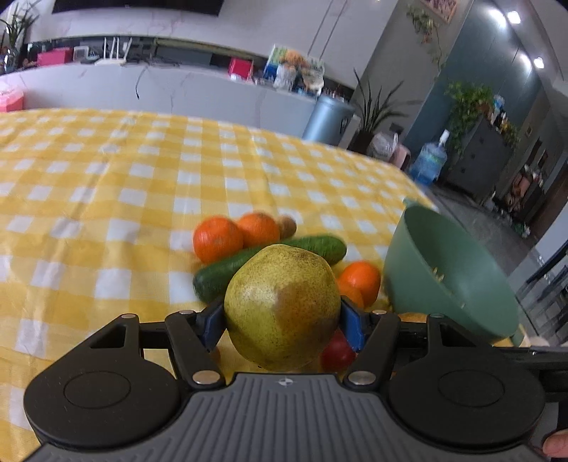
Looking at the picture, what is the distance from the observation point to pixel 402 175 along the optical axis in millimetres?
676

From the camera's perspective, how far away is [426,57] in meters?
1.708

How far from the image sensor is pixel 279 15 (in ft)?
4.336

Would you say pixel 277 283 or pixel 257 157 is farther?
pixel 257 157

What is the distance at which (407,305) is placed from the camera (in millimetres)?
217

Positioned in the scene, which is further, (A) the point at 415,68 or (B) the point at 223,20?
(A) the point at 415,68

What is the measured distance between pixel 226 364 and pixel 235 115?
1656 mm

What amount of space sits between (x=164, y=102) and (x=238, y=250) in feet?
5.101

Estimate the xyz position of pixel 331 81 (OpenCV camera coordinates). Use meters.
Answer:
(0.349, -1.199, 1.780)

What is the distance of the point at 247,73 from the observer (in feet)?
4.897

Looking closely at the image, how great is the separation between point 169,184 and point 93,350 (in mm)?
270

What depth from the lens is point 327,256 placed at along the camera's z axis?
25.7 centimetres

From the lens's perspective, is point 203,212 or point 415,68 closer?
point 203,212

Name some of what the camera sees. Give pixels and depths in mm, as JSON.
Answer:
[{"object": "counter", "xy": [106, 184], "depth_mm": 255}, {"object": "yellow-green pear", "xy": [282, 307], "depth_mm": 108}]

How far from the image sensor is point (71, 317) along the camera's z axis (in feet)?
0.468

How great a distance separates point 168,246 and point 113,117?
347mm

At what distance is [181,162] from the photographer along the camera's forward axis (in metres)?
0.342

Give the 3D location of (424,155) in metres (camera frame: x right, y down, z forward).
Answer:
(1.310, -0.769, 2.190)
